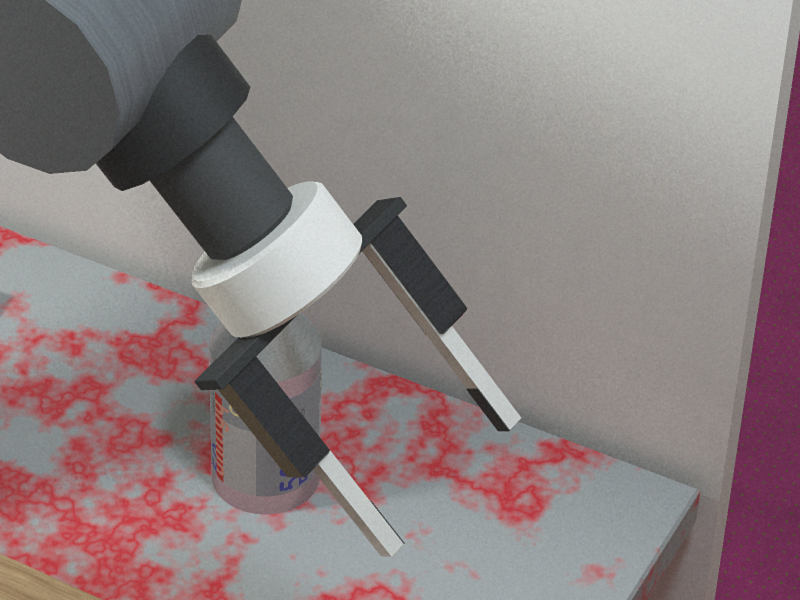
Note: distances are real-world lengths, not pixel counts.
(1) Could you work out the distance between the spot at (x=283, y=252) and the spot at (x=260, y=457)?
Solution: Roughly 1.2 feet.
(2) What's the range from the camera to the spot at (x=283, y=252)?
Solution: Roughly 4.2 feet.
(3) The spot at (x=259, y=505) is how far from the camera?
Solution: The camera is 5.4 feet from the spot at (x=259, y=505).
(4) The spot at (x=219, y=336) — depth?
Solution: About 5.3 feet.
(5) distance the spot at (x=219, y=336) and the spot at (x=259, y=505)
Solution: Approximately 0.4 feet.
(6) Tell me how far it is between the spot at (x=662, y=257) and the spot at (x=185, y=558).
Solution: Somewhere around 1.1 feet.
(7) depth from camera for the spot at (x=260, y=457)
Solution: 5.4 feet.
